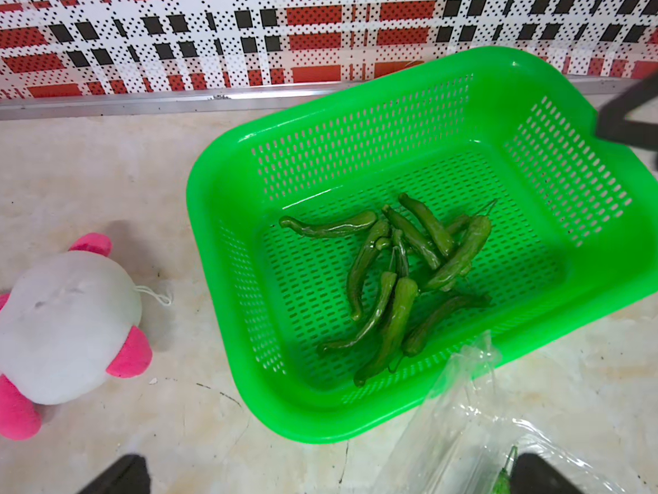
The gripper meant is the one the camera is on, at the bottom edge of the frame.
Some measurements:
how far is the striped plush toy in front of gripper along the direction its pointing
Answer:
The approach-axis offset between the TCP and the striped plush toy is 17.5 centimetres.
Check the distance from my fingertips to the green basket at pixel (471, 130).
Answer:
Straight-line range from the fingertips to the green basket: 44.1 centimetres.
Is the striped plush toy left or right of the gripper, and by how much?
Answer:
I need to move sideways to line up with the striped plush toy, and the move is 21.1 centimetres to the left.
